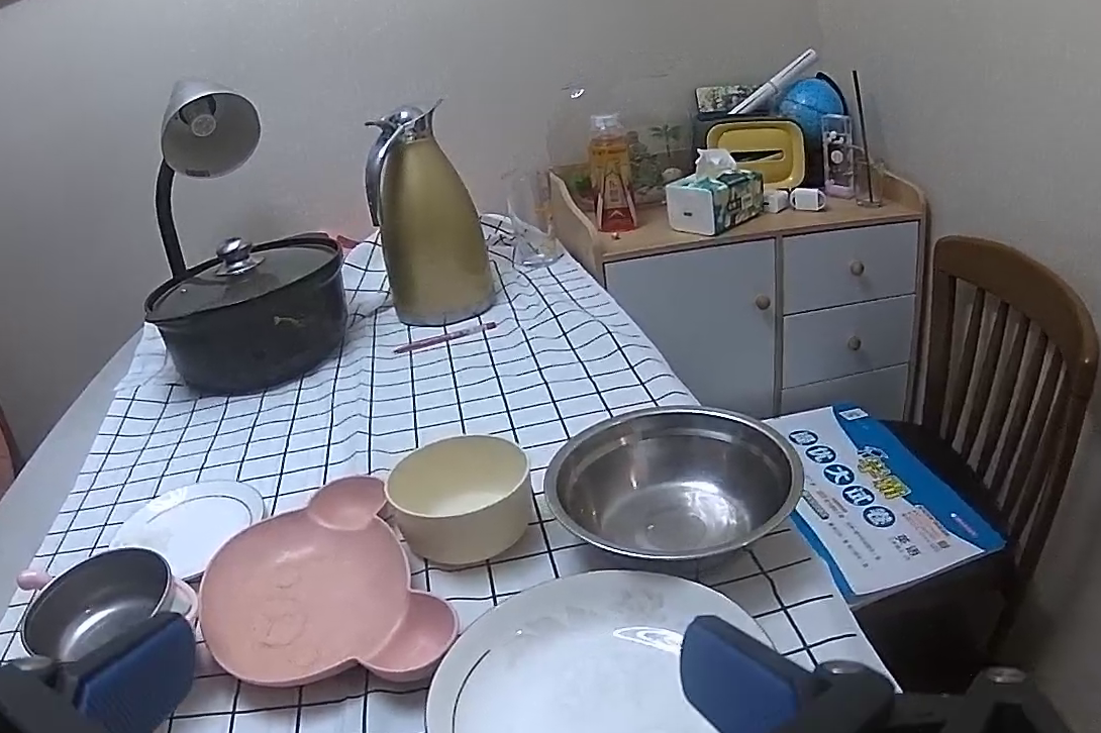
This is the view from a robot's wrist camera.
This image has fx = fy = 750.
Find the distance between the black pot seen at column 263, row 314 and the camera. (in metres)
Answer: It's roughly 0.856 metres from the lens.
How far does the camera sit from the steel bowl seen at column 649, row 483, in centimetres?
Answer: 58.8 centimetres.
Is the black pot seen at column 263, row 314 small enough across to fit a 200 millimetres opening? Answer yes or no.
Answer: No
